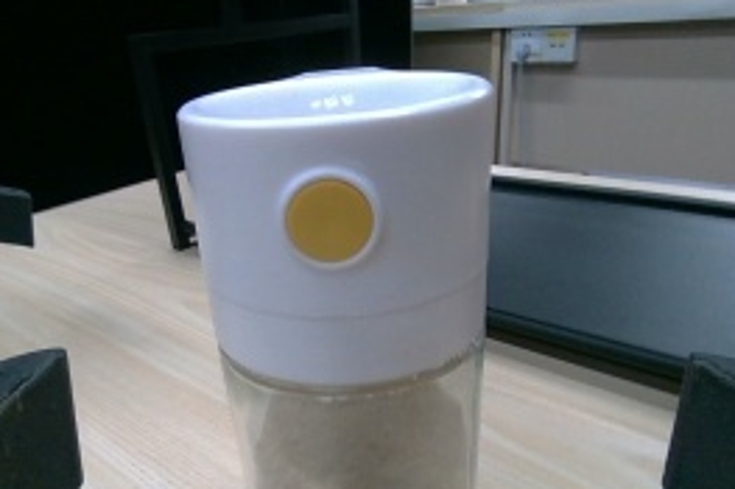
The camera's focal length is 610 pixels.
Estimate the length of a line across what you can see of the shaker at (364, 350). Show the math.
Physical size ≈ 5.8 cm
Endpoints: (219, 350), (482, 350)
Apparent size = 482 − 219 = 263 px
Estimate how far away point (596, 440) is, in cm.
22.5
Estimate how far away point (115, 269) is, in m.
0.42
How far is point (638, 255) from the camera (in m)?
0.36
